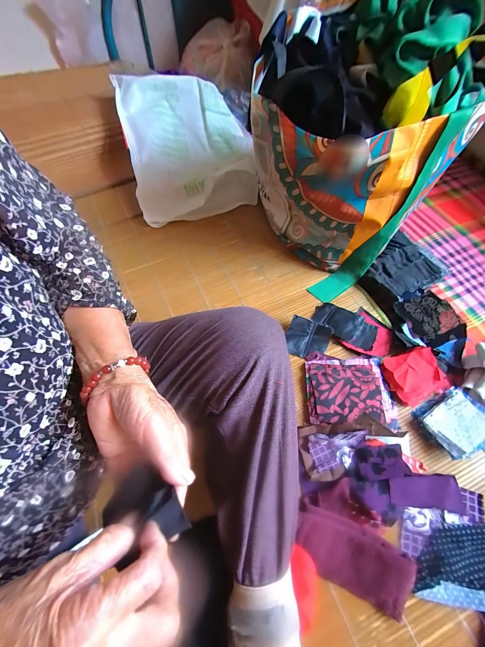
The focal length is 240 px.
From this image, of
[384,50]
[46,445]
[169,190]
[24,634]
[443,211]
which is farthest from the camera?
[443,211]

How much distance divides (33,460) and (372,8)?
2.405 ft

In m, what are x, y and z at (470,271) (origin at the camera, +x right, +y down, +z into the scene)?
(0.533, -0.117, 0.545)

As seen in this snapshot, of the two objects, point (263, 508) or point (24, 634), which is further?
point (263, 508)

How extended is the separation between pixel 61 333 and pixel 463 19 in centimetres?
57.6

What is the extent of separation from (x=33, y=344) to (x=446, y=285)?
2.290 ft

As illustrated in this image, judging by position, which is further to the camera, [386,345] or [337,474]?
[386,345]

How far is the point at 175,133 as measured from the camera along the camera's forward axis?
634 mm

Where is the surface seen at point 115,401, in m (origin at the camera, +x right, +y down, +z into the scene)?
(-0.108, 0.068, 0.202)

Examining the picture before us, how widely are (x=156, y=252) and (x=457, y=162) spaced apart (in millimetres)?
913

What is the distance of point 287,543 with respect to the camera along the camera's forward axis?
0.248 meters

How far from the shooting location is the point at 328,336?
41.3 centimetres

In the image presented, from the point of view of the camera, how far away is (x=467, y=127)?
0.343 metres

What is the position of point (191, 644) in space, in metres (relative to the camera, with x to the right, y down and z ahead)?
(-0.058, 0.370, 0.249)

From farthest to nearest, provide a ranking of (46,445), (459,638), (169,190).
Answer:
1. (169,190)
2. (459,638)
3. (46,445)

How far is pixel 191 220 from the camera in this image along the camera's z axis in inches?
22.49

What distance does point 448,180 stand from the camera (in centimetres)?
70.6

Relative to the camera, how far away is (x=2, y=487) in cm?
17.1

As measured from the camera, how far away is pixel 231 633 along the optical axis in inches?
9.29

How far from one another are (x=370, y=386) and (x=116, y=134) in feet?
2.643

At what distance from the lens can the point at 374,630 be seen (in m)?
0.252

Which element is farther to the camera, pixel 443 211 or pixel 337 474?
pixel 443 211

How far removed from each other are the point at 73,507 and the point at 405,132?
1.873ft
